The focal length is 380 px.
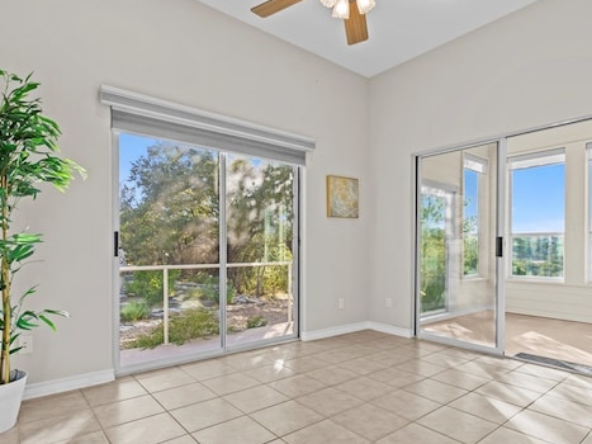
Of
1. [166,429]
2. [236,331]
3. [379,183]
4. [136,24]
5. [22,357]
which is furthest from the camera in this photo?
[379,183]

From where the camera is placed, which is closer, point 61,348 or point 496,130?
point 61,348

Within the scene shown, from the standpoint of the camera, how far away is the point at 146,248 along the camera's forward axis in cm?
321

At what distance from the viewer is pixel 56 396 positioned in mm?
2587

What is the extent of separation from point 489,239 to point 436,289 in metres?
0.82

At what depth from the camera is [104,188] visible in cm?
292

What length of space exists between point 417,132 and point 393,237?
1216 millimetres

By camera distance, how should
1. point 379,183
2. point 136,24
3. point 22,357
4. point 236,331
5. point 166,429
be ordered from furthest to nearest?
point 379,183
point 236,331
point 136,24
point 22,357
point 166,429

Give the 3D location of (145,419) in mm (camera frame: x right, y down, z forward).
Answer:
(-879, 1157, 2237)

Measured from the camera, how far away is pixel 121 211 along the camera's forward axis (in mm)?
3081

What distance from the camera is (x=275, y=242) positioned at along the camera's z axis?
13.2 feet

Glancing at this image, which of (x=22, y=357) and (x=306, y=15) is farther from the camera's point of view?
(x=306, y=15)

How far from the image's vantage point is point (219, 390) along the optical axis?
8.75 feet

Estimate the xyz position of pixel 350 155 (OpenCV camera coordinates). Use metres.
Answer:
(0.66, -0.79, 4.57)

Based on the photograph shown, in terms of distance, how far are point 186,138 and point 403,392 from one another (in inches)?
104

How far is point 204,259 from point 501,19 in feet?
11.5

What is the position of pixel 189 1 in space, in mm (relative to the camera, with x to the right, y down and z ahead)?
(-908, -1888, 3387)

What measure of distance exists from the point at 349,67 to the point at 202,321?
3274 mm

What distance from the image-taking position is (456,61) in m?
3.85

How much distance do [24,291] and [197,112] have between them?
1848mm

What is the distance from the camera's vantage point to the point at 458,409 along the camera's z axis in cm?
229

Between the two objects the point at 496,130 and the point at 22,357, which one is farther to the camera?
the point at 496,130

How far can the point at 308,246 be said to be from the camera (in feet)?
13.4
